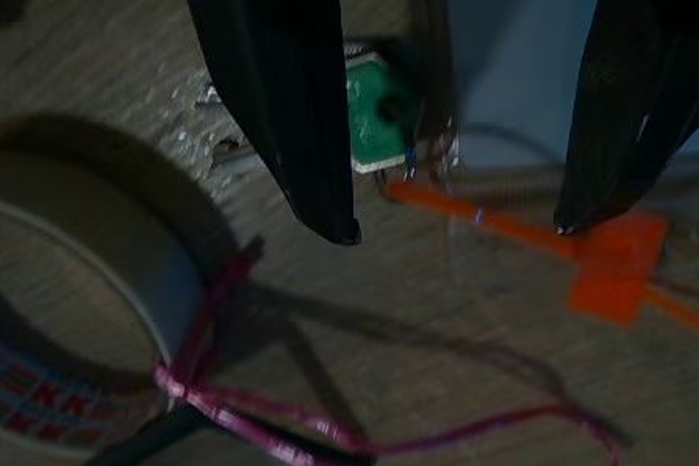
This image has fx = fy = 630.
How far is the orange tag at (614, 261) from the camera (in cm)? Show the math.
True size ≈ 1.8 cm
Endpoints: (579, 250), (650, 273)
Size in pixels = √((650 − 579)² + (273 − 250)²) = 75 px
Depth = focal length × true size ÷ size in pixels = 630 × 1.8 ÷ 75 = 15.1 cm
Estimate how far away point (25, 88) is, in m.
0.15
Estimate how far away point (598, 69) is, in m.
0.09
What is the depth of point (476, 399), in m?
0.19
